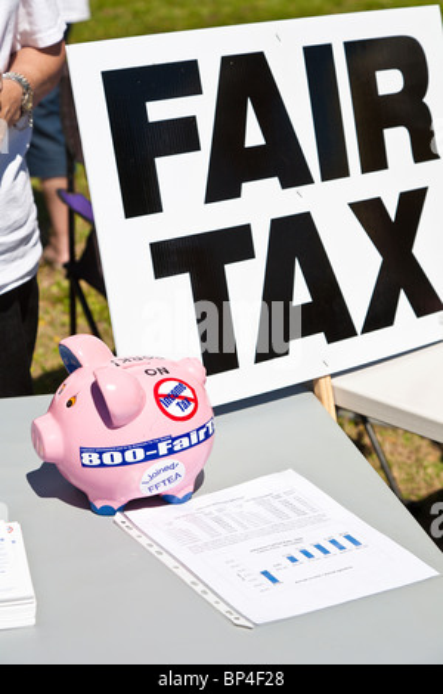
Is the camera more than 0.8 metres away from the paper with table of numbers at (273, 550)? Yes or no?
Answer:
yes
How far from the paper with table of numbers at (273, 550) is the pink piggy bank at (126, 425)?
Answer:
~0.20 metres
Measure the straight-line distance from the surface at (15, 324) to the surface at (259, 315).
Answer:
~0.31 metres
